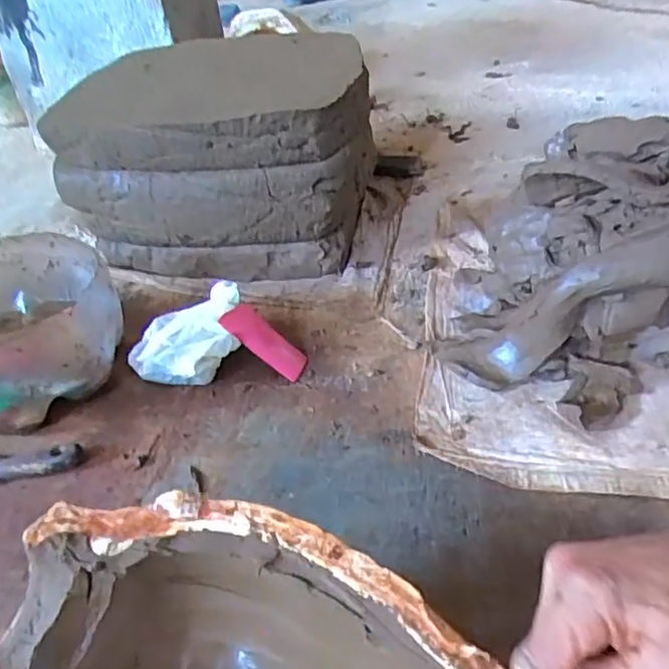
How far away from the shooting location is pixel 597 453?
0.590 m

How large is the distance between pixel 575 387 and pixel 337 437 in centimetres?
25.2

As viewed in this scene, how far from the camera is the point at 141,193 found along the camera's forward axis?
2.647ft

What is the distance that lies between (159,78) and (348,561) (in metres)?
0.817

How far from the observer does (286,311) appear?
2.672ft

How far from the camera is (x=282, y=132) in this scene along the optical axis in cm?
72.3

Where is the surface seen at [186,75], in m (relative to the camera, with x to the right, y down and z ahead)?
(-0.226, -0.395, 0.950)

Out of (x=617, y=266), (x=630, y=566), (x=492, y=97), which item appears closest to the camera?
(x=630, y=566)

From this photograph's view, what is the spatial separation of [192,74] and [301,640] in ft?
2.706

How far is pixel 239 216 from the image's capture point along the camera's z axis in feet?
2.600

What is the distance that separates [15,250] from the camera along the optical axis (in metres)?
0.779

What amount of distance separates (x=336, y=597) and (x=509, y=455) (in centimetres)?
29.0

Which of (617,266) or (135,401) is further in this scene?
(135,401)

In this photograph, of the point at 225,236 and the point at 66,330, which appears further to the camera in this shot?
the point at 225,236

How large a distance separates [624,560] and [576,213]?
40.7 centimetres

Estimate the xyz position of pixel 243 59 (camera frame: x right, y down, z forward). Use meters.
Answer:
(-0.135, -0.409, 0.927)

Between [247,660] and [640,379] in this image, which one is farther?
[640,379]

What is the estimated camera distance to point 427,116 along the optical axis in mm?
1291

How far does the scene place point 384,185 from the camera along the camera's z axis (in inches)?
40.46

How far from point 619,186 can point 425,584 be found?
390 millimetres

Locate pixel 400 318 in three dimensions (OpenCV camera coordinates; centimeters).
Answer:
(8.1, -1.9, 77.1)

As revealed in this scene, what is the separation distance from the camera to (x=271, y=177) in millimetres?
758

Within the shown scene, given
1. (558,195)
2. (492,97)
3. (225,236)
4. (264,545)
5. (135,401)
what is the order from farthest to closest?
1. (492,97)
2. (225,236)
3. (135,401)
4. (558,195)
5. (264,545)
